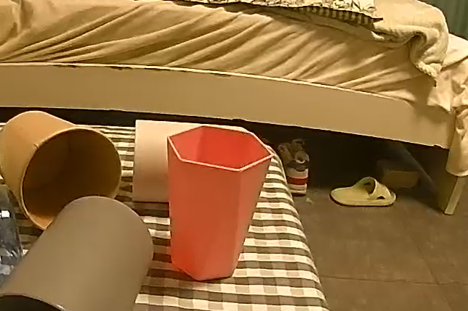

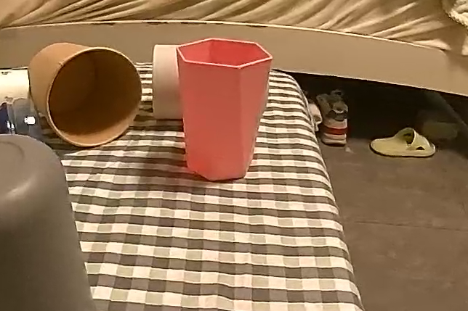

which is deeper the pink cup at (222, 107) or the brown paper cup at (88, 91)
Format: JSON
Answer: {"answer": "brown paper cup"}
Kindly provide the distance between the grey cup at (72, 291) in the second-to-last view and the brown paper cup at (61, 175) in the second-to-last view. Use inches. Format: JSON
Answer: {"answer_in": 8.4}
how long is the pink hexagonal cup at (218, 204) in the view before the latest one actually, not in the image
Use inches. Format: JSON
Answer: {"answer_in": 4.3}
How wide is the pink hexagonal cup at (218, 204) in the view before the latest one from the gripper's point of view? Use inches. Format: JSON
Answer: {"answer_in": 2.3}
